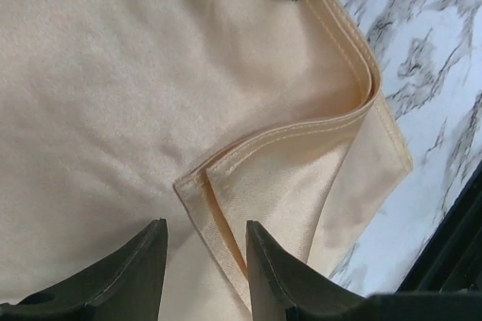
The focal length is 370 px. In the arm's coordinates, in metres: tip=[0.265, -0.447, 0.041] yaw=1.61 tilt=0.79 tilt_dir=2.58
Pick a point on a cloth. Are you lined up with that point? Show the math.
Cloth: pixel (93, 80)
Where the gripper would land if it went straight down: (184, 214)
Error right in the picture: about -0.035 m
Error up in the picture: about 0.057 m
Picture right, in the arm's axes = (cos(yaw), sin(yaw)) = (cos(1.61), sin(1.61)) = (-0.039, 0.999)
Picture up, in the arm's axes = (-sin(yaw), cos(yaw)) = (-0.999, -0.039)
Move = error right * picture right + error up * picture up = -0.035 * (-0.039, 0.999) + 0.057 * (-0.999, -0.039) = (-0.056, -0.037) m
Target = tip + move = (0.265, -0.447) + (-0.056, -0.037) = (0.209, -0.484) m
Length of the move = sqrt((-0.056)^2 + (-0.037)^2) = 0.067 m
Lined up (within 0.02 m)? 0.067 >= 0.02, so no
